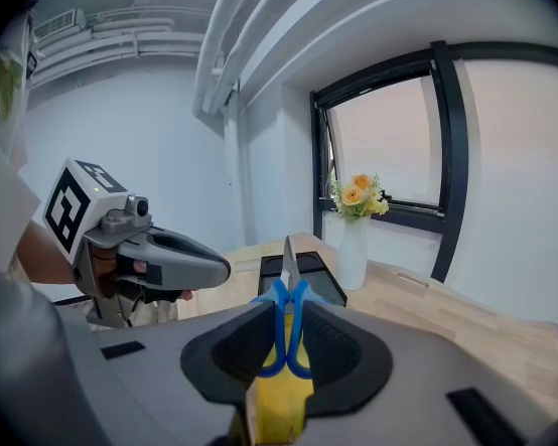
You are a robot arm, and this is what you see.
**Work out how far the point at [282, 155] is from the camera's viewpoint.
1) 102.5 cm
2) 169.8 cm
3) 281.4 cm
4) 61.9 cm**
1) 102.5 cm

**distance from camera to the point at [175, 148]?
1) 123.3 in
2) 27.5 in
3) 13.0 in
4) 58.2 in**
4) 58.2 in

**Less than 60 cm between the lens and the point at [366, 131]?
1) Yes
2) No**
2) No

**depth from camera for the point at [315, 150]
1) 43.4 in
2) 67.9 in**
1) 43.4 in

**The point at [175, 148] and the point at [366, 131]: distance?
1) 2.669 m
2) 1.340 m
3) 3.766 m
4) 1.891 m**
4) 1.891 m

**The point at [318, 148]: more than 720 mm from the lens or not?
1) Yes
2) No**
1) Yes

